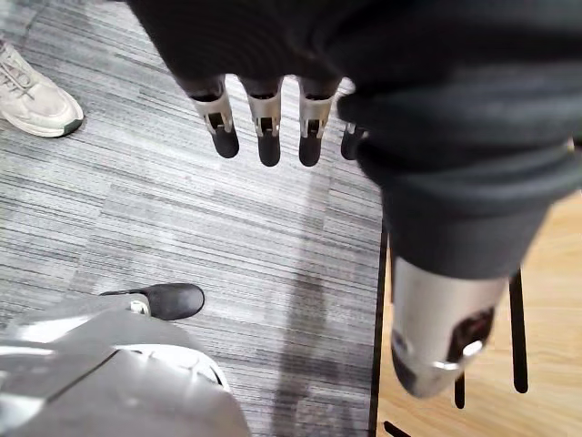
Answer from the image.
- distance the spot at pixel (115, 15) and the spot at pixel (368, 205)
I need it in cm. Leave out the unit.
= 74.7
- distance the spot at pixel (243, 263) and the spot at pixel (147, 136)
I need it in cm. Leave out the unit.
= 33.9
- distance the spot at pixel (320, 254) and the spot at pixel (520, 381)
I need it in cm. Leave out the unit.
= 41.0
- Tell me the distance between the camera and the spot at pixel (115, 15). I need it in cm. Leave out the unit.
= 62.7
- Determine whether the spot at pixel (520, 381) or the spot at pixel (243, 263) is closer to the camera.
= spot at pixel (520, 381)
- Find the depth of the spot at pixel (147, 136). I need it in cm. Leave out the unit.
= 58.8
- How far back from the lens is the spot at pixel (368, 205)? I need it in cm. Leave out the unit.
= 73.5
